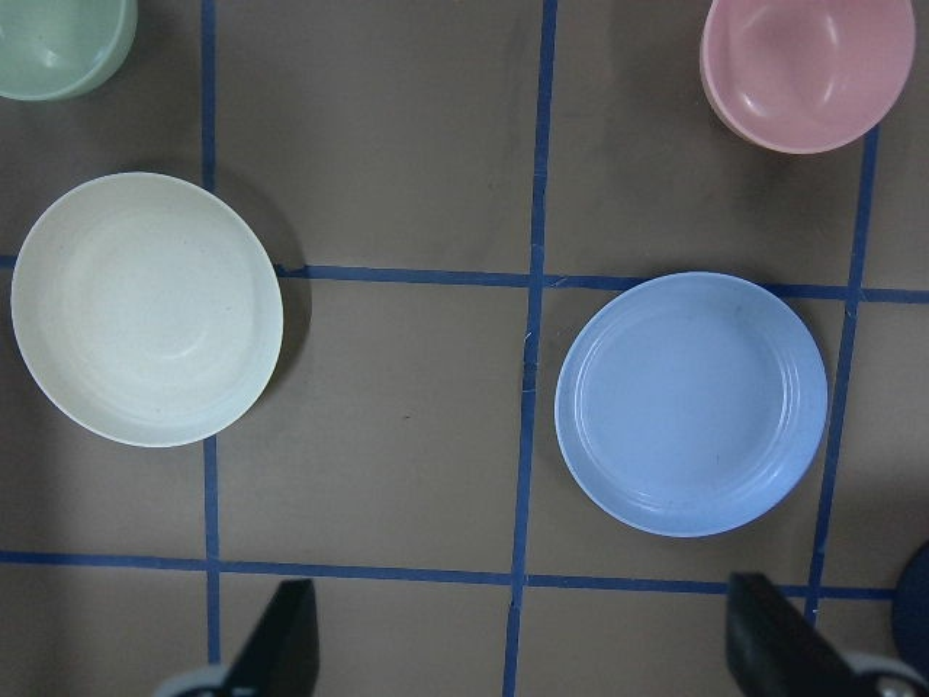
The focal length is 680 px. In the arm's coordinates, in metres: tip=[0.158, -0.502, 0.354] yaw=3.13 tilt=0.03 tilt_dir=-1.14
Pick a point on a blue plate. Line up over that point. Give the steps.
Blue plate: pixel (693, 404)
Where the gripper would land: (490, 383)
Gap right in the image ≈ 0.155 m
Gap up in the image ≈ -0.020 m
Image right, in the arm's axes = (cos(yaw), sin(yaw)) = (cos(3.13), sin(3.13)) = (-1.000, 0.012)
Image up, in the arm's axes = (-sin(yaw), cos(yaw)) = (-0.012, -1.000)
Move = gap right · image right + gap up · image up = 0.155 · (-1.000, 0.012) + (-0.020) · (-0.012, -1.000) = (-0.155, 0.022) m
Goal = tip + move = (0.158, -0.502) + (-0.155, 0.022) = (0.003, -0.480) m
Length of the move = √((-0.155)² + 0.022²) = 0.157 m
Lined up before moving (within 0.02 m)? 0.157 ≥ 0.02, so no
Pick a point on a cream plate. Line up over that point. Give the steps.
Cream plate: pixel (147, 310)
Where the gripper would land: (490, 383)
Gap right in the image ≈ -0.259 m
Gap up in the image ≈ 0.064 m
Image right, in the arm's axes = (cos(yaw), sin(yaw)) = (cos(3.13), sin(3.13)) = (-1.000, 0.012)
Image up, in the arm's axes = (-sin(yaw), cos(yaw)) = (-0.012, -1.000)
Move = gap right · image right + gap up · image up = -0.259 · (-1.000, 0.012) + 0.064 · (-0.012, -1.000) = (0.258, -0.067) m
Goal = tip + move = (0.158, -0.502) + (0.258, -0.067) = (0.416, -0.569) m
Length of the move = √(0.258² + (-0.067)²) = 0.267 m
Lined up before moving (within 0.02 m)? 0.267 ≥ 0.02, so no
